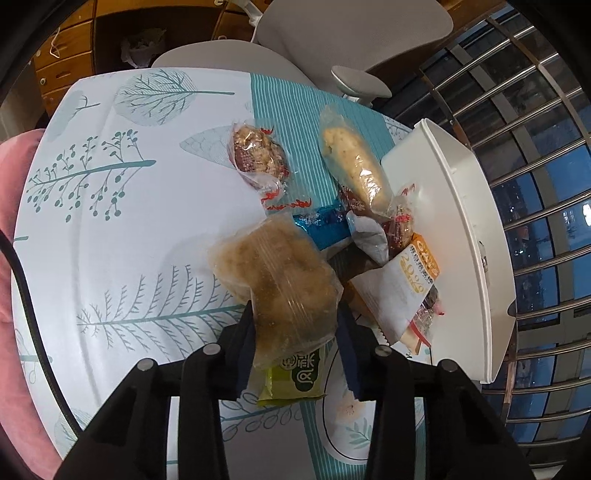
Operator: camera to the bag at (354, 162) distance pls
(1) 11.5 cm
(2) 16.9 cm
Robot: 2
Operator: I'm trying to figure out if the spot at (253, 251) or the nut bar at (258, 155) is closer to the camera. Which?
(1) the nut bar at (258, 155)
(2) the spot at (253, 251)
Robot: 2
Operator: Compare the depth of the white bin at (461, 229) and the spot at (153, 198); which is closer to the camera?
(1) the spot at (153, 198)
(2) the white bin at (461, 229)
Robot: 1
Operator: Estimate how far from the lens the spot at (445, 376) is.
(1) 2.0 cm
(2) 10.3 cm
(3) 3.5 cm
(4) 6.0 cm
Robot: 4
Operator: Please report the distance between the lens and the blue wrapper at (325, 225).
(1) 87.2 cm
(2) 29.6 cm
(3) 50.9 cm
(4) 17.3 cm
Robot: 4
